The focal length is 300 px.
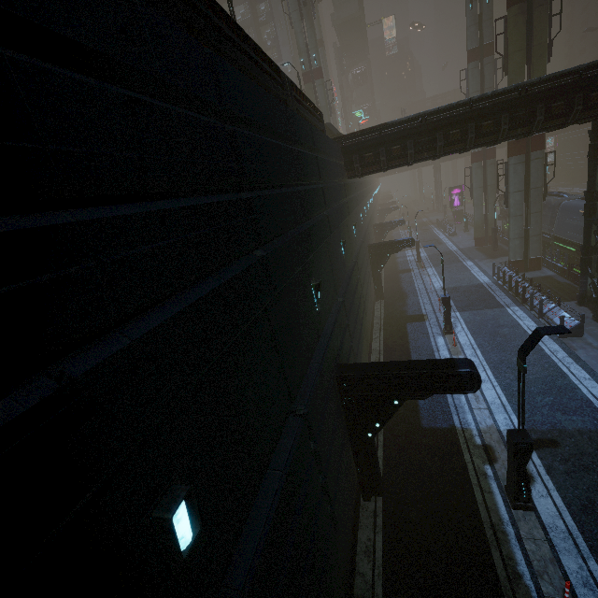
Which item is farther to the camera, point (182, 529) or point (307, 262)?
point (307, 262)

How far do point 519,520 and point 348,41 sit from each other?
3240 inches

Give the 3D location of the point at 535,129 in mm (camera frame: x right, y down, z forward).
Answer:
(10744, -7692, 13562)

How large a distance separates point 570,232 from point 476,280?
8.07 meters

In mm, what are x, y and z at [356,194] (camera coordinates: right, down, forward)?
(4114, -7459, 21406)

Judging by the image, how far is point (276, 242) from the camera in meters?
5.57

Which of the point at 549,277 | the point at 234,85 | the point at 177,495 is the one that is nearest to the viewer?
the point at 177,495

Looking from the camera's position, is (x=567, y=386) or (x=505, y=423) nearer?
(x=505, y=423)

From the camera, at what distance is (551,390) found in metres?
12.5

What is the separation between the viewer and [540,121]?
1323 cm

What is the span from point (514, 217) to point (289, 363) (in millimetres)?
25569

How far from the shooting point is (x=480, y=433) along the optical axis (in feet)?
37.3

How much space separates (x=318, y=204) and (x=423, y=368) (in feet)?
18.1

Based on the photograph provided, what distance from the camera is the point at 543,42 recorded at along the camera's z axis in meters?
19.4

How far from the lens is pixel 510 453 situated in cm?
834

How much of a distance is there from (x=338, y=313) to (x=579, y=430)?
9.54 m

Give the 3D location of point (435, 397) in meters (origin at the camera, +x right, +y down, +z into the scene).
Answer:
(6.24, 4.49, 13.62)

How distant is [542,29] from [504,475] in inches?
1043

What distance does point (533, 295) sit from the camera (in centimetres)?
1941

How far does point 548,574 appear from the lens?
23.8 feet

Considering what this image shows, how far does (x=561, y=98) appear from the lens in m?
13.0

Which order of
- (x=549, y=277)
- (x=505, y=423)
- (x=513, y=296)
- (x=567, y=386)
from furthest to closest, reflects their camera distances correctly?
(x=549, y=277), (x=513, y=296), (x=567, y=386), (x=505, y=423)

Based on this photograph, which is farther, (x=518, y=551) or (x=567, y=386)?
(x=567, y=386)
